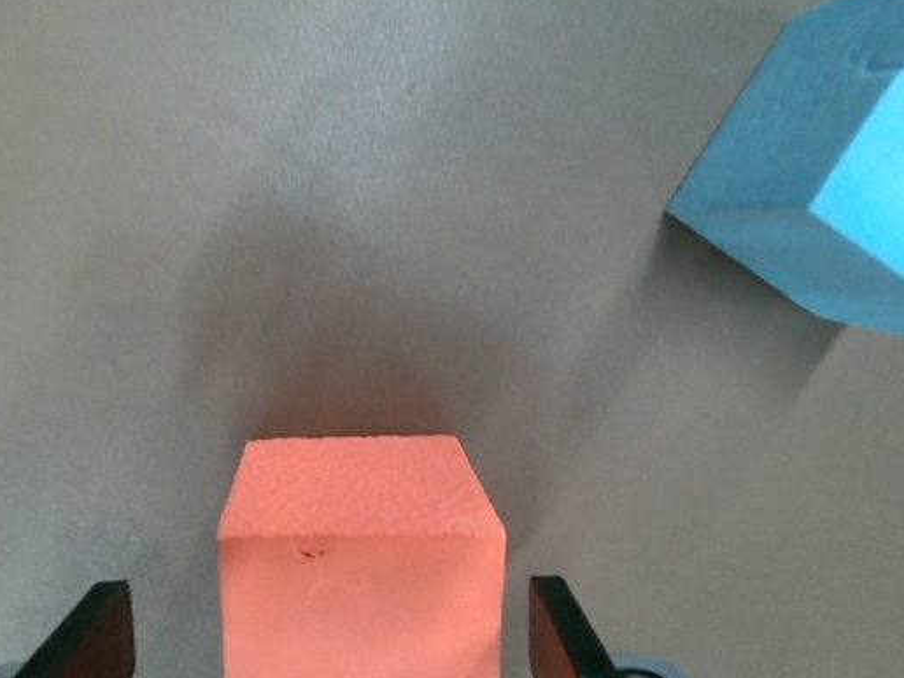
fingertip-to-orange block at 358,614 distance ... 26 millimetres
